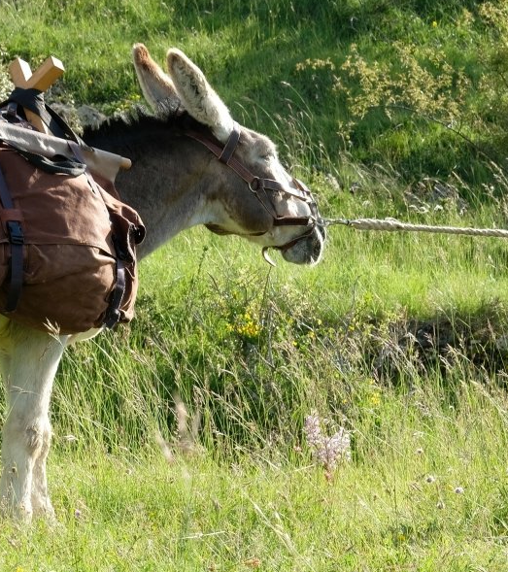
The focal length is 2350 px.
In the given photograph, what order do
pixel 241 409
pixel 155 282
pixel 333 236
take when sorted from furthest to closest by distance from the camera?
pixel 333 236 → pixel 155 282 → pixel 241 409

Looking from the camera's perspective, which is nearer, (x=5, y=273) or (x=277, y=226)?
(x=5, y=273)

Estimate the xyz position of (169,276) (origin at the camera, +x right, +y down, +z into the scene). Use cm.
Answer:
(-63, -7, 1750)

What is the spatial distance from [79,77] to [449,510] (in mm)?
14409

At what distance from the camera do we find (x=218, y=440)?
13.1m

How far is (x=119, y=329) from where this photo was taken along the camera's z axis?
52.5 ft

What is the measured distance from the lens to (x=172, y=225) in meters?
11.7

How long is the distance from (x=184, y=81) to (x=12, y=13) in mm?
14773

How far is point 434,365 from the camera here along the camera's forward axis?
1666cm

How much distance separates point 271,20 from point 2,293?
1812cm

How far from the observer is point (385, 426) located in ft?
45.2

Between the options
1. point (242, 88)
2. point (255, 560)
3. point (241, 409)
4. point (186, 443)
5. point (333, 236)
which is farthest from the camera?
point (242, 88)

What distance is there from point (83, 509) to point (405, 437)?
2.75 metres

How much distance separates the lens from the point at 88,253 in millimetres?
9494

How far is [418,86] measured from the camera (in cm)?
2346

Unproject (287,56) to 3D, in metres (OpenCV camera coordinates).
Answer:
(0.38, -2.53, 25.95)

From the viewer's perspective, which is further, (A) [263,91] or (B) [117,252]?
(A) [263,91]

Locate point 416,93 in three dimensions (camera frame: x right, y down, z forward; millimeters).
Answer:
(1501, -1779, 21762)

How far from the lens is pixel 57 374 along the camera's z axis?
1533 cm

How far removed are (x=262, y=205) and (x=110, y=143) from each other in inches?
35.1

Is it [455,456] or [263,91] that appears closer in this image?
[455,456]

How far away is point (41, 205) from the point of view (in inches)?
372

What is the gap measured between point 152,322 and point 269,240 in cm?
421
